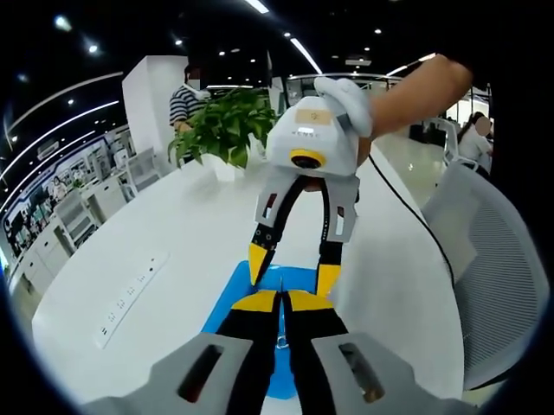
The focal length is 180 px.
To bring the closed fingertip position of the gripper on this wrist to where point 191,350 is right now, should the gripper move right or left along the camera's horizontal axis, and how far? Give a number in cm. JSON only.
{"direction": "left", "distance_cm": 3.5}

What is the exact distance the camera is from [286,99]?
1700 mm

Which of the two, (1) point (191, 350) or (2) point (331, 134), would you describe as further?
(2) point (331, 134)

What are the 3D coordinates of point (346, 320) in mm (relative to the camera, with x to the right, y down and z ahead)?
(89, 152, 203)

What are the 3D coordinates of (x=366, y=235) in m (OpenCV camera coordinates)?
(0.172, 0.055, 0.337)

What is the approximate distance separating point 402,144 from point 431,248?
4810mm

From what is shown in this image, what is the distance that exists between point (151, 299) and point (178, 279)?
74mm

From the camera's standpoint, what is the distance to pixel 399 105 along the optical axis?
16.0 cm

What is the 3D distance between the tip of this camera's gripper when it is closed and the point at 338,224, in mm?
83

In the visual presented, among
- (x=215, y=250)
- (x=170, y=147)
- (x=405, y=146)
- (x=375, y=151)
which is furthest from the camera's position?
(x=405, y=146)

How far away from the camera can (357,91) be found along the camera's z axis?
10.4 centimetres

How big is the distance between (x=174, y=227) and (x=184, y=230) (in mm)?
49

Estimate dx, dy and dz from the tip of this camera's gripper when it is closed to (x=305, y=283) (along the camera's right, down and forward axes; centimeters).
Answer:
(3.1, 4.5, 12.1)

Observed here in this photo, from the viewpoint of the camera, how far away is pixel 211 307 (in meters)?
0.244

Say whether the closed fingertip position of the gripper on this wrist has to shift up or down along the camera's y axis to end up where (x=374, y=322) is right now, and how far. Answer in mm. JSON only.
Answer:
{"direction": "down", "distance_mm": 97}

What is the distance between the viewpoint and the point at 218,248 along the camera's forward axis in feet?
1.199

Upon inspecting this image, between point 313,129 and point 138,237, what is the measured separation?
1.907 feet

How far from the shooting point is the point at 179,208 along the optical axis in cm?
54.9

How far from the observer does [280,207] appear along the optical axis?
0.599 ft

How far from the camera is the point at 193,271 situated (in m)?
0.312

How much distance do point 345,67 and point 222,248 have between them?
634.2 centimetres

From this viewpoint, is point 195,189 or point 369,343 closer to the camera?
point 369,343

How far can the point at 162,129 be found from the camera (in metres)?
2.292

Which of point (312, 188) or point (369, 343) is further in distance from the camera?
point (312, 188)

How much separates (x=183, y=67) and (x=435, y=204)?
13.288 ft

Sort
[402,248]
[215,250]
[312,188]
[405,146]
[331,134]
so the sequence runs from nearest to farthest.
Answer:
[331,134], [312,188], [402,248], [215,250], [405,146]

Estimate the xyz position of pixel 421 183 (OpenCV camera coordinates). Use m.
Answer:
(2.053, -0.359, 2.091)
